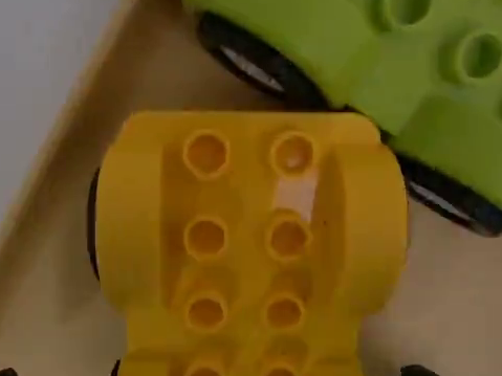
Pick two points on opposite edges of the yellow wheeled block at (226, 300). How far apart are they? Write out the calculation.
Real size ≈ 5.4 cm
Endpoints: (110, 300), (385, 300)
Size in pixels = 385 - 110 = 275 px
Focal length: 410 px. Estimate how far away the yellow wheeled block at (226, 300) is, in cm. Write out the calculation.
Distance from the camera = focal length · real size / size in pixels = 410 · 5.4 / 275 = 8.1 cm
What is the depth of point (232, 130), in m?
0.08
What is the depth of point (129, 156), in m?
0.08
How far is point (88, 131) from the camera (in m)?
0.10
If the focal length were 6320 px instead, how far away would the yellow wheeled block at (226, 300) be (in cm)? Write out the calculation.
Distance from the camera = focal length · real size / size in pixels = 6320 · 5.4 / 275 = 124.1 cm
